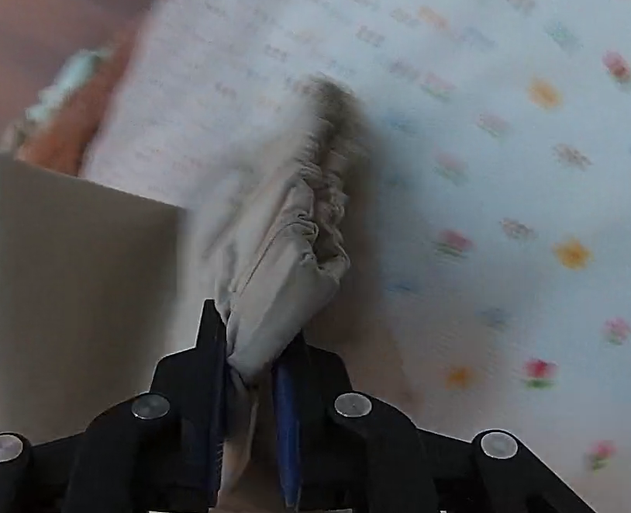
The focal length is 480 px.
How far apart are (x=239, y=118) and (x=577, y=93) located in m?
0.191

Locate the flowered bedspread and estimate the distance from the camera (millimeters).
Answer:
(627, 46), 98 millimeters

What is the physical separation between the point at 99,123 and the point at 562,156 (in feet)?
2.108

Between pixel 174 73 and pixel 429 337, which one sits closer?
pixel 429 337

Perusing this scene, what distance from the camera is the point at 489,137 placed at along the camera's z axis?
126 millimetres

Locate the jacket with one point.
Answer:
(61, 264)

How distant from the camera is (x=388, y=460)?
2.77 inches

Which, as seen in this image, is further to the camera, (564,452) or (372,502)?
(564,452)

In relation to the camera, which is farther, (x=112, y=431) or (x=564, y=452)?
(x=564, y=452)

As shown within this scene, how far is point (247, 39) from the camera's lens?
0.912 ft

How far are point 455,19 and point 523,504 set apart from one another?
0.145 m

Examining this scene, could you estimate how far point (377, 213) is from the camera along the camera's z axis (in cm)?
15.6

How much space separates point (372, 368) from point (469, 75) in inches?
3.69

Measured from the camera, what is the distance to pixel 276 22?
0.251 m

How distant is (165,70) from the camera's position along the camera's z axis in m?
0.413

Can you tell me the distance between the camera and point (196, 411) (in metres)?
0.083

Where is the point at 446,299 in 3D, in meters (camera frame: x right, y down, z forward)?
(0.036, 0.012, 0.128)

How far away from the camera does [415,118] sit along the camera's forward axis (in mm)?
150

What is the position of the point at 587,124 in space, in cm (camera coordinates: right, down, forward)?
(7.1, -3.1, 10.5)
